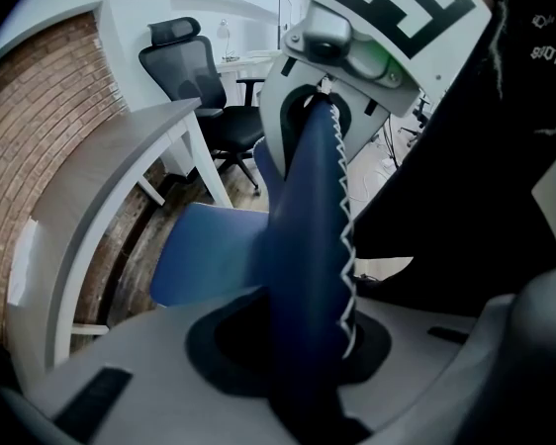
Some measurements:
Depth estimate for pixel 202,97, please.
70.5 cm.

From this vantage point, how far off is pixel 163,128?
26.8 cm.

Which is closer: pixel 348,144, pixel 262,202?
Pixel 348,144.

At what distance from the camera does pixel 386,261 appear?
80.7 cm.

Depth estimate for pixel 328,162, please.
9.4 cm.

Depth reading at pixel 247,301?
10.0 cm.

